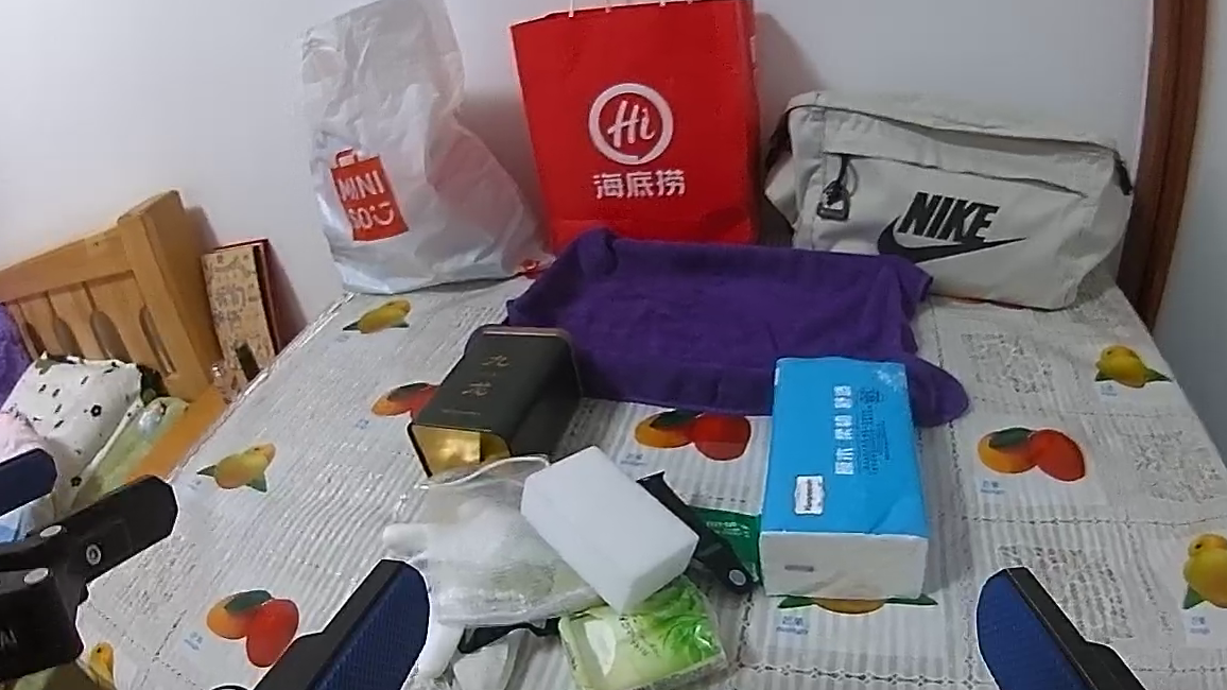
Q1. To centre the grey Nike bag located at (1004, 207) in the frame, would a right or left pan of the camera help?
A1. right

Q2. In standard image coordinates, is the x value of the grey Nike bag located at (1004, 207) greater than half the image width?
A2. yes

